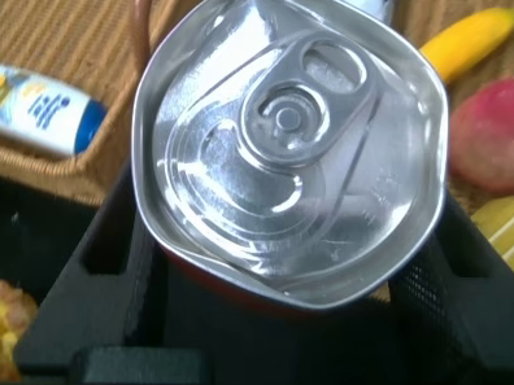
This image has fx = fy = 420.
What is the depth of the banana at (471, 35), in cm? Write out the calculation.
Physical size ≈ 3.2 cm
Endpoints: (461, 21), (486, 56)
Apparent size = √((486 - 461)² + (56 - 21)²) = 43 px
Distance = focal length · physical size / apparent size = 420 · 3.2 / 43 = 31.3 cm
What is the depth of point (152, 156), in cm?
9.3
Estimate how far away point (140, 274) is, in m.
0.089
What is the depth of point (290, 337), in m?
0.275
